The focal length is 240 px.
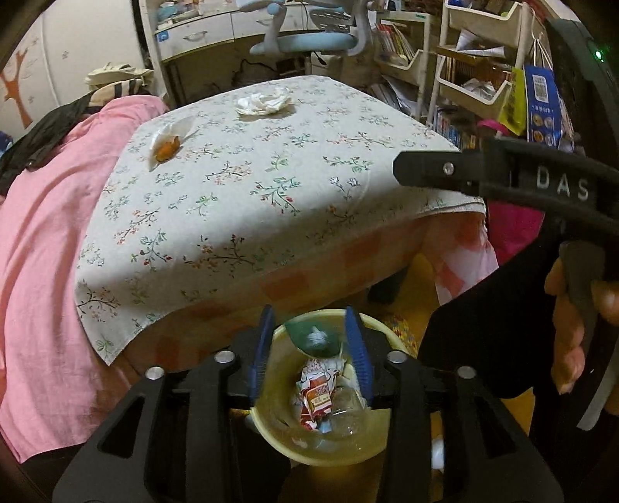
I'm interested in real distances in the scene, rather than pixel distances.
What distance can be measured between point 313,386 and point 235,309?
21.9 cm

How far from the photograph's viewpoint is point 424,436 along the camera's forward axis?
0.136 feet

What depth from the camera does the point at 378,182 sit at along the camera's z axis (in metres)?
0.223

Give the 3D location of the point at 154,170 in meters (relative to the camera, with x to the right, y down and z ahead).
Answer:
(-0.214, -0.113, 0.269)

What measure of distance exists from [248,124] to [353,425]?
51.7 centimetres

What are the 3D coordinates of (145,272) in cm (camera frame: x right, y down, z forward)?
(-14.8, 1.9, 18.1)

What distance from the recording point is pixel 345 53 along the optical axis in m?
0.655

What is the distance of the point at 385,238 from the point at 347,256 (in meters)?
0.062

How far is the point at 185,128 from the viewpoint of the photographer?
0.316 m

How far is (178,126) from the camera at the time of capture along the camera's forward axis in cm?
29.6

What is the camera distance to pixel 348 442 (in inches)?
10.60

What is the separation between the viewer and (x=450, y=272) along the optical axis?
1.177 ft

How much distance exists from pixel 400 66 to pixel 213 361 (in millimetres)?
1107

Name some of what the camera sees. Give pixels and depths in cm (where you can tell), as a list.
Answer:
- green terry-cloth ornament (315, 339)
- clear plastic bottle (344, 410)
- crinkled red-and-white snack wrapper (315, 394): 37.0 cm
- round yellow plastic bin (267, 425): 23.8 cm

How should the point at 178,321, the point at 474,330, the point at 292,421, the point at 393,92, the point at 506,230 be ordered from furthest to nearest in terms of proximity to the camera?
1. the point at 393,92
2. the point at 506,230
3. the point at 292,421
4. the point at 178,321
5. the point at 474,330

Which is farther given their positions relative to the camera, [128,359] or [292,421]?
[292,421]

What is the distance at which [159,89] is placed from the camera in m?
0.837

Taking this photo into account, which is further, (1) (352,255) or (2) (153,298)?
(1) (352,255)
